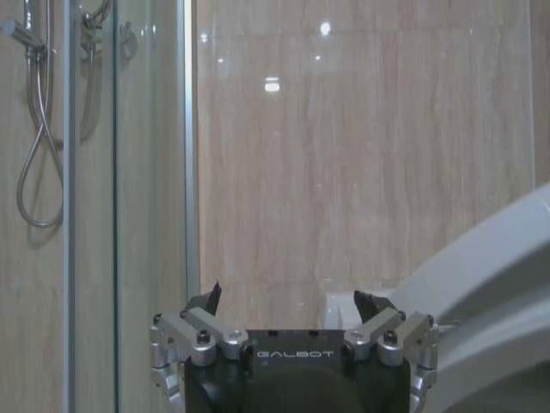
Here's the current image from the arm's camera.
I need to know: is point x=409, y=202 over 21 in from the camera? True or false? True
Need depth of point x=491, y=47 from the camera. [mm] Approx. 856 mm
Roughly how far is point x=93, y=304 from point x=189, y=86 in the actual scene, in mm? Approx. 577 mm
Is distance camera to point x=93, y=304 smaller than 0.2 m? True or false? False
